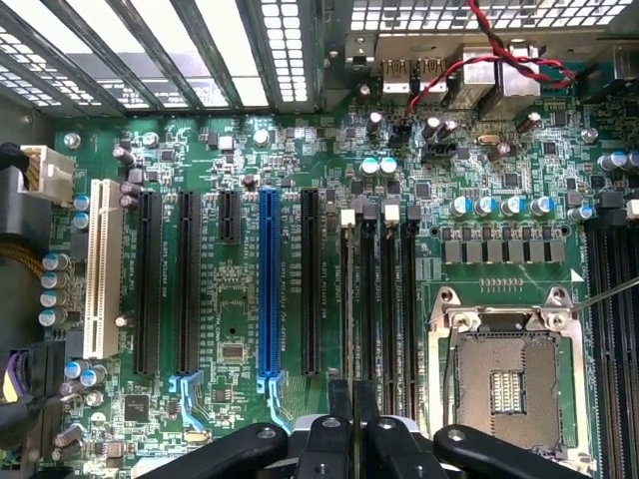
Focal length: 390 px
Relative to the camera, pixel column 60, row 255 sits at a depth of twenty centimetres.
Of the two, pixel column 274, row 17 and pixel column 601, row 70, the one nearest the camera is pixel column 274, row 17.
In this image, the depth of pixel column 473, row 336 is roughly nineteen centimetres.
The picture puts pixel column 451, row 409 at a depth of nineteen centimetres.
